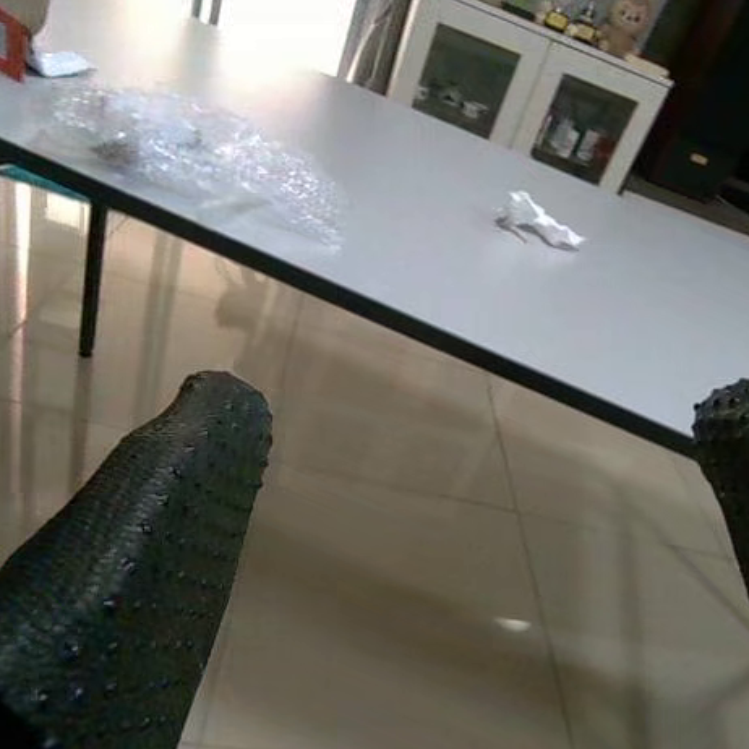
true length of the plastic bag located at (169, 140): 216 mm
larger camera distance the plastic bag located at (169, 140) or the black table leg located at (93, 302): the black table leg
